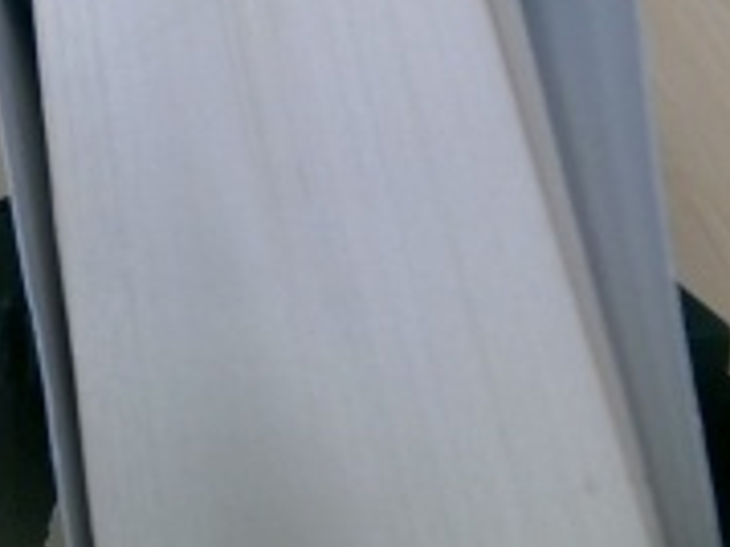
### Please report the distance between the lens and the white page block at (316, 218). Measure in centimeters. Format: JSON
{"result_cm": 7.4}

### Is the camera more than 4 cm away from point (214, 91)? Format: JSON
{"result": true}

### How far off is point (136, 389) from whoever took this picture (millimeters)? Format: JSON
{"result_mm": 69}

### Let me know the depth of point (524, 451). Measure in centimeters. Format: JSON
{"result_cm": 7.2}

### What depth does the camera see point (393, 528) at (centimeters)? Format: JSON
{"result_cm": 7.0}

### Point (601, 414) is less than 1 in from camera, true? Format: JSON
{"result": false}

